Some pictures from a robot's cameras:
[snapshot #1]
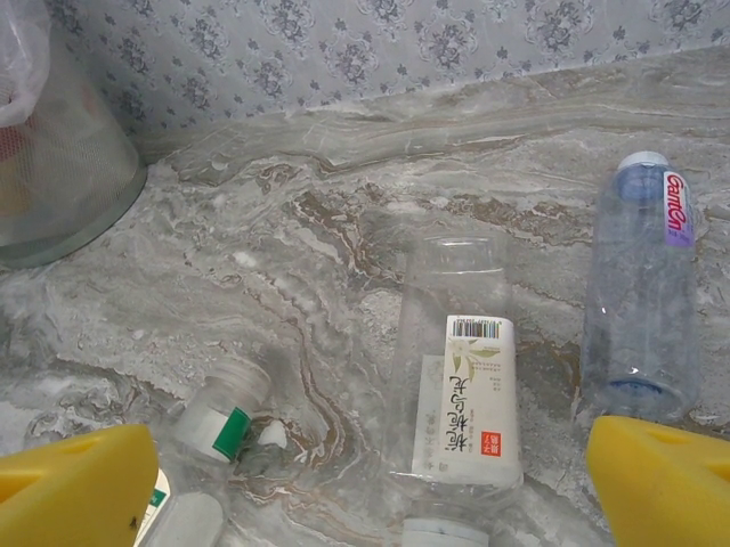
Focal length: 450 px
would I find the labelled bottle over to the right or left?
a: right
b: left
a: right
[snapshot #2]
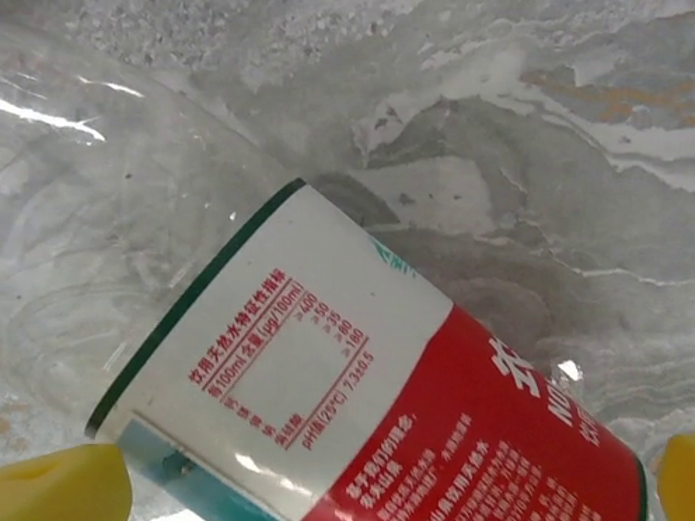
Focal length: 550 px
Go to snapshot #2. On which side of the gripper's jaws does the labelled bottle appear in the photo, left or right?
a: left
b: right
a: left
